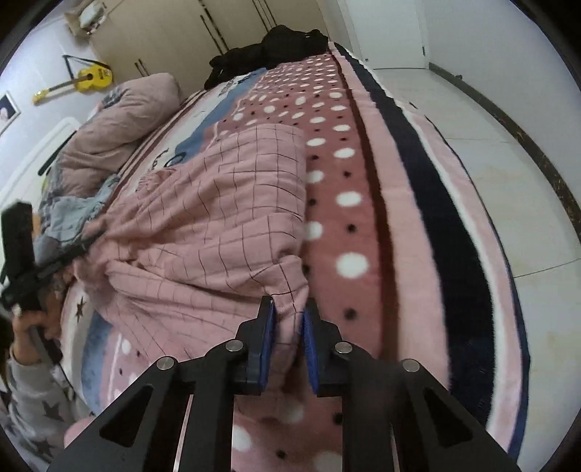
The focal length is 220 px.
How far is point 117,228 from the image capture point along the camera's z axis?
0.629 ft

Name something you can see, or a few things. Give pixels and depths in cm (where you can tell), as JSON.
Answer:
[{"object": "star-printed sleeve", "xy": [33, 410]}, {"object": "pants", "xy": [218, 203], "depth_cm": 16.3}, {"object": "pink quilt", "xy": [120, 134], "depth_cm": 63.9}, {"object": "yellow guitar", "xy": [89, 80]}]

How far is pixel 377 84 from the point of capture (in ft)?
1.03

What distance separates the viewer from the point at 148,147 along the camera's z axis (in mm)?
618

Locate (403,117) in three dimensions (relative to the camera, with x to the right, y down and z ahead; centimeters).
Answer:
(15.1, -16.6, 22.1)

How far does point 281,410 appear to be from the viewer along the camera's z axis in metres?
0.10

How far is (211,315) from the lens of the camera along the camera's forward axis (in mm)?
140

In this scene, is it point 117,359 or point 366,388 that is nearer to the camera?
point 366,388

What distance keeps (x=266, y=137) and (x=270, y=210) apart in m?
0.07

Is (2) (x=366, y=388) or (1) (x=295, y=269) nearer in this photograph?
(2) (x=366, y=388)

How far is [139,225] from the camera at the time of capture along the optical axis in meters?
0.18

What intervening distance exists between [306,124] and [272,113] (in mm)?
109

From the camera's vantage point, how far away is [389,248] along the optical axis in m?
0.13

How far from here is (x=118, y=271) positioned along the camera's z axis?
18.0 cm

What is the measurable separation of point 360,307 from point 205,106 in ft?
2.48

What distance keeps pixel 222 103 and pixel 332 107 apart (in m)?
0.41

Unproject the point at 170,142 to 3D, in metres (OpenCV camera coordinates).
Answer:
(-0.310, -0.285, 0.502)

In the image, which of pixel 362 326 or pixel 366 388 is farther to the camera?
pixel 362 326
